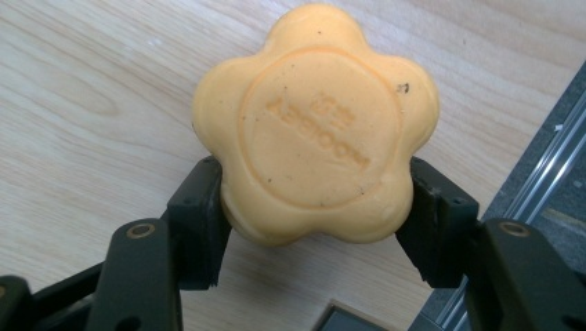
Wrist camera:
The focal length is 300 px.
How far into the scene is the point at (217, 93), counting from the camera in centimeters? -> About 6.8 cm.
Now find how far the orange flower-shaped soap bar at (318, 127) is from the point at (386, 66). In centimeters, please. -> About 2.2 cm.
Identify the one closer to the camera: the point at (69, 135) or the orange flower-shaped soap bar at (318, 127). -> The orange flower-shaped soap bar at (318, 127).
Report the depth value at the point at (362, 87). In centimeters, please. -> About 6.5 cm.
